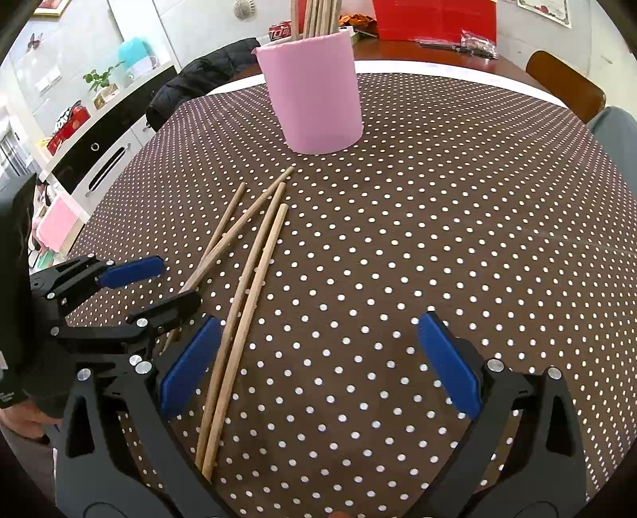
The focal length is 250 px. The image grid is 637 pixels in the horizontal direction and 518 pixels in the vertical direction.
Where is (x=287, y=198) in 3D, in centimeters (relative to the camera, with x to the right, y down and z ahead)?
(-2.6, -3.8, 19.4)

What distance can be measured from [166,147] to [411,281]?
0.410 meters

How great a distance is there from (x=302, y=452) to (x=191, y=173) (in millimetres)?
287

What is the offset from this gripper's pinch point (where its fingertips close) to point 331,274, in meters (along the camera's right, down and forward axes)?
(0.006, -0.019, 0.018)

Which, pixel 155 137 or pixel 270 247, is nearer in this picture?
pixel 270 247

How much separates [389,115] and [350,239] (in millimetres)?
174

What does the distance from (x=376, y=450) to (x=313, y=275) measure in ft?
0.349

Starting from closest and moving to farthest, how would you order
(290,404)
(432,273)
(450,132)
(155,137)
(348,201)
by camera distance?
(290,404) < (432,273) < (348,201) < (450,132) < (155,137)

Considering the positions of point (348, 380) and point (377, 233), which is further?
point (377, 233)

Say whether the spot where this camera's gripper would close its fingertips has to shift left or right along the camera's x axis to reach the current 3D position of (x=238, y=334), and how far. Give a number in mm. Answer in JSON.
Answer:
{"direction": "left", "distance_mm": 49}

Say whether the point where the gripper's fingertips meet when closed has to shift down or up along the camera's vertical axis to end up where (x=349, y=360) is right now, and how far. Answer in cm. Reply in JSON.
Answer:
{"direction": "down", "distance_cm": 2.2}

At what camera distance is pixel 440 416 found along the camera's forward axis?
0.288 feet

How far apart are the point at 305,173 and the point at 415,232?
0.105 metres

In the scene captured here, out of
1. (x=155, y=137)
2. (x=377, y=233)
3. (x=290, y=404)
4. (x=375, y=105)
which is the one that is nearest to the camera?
(x=290, y=404)

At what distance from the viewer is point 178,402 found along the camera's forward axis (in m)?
0.061

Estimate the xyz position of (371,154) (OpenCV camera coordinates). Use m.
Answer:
(0.046, -0.081, 0.204)

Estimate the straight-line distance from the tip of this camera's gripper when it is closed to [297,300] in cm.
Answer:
2.0

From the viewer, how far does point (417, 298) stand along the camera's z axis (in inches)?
4.98

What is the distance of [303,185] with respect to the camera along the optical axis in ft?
0.646

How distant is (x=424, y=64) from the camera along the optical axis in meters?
0.333

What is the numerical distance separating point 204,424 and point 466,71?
1.877ft

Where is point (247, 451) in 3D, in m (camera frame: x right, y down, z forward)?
(-0.039, 0.111, 0.094)

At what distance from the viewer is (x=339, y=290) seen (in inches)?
5.52

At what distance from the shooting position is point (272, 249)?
0.543ft

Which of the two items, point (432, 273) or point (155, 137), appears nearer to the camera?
point (432, 273)

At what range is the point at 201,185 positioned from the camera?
0.769 ft

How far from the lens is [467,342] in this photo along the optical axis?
0.077m
